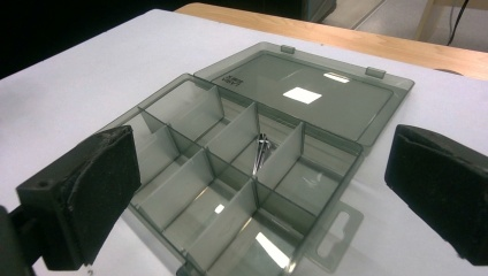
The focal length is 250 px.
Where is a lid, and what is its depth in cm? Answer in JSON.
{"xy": [343, 96], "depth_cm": 26.8}
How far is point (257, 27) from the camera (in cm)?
46.2
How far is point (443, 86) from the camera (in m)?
0.27
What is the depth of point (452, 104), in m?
0.25
